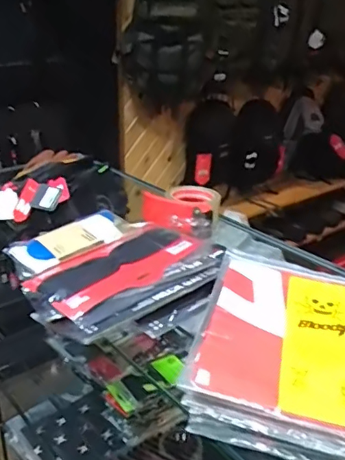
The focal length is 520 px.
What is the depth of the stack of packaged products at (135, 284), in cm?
74.8
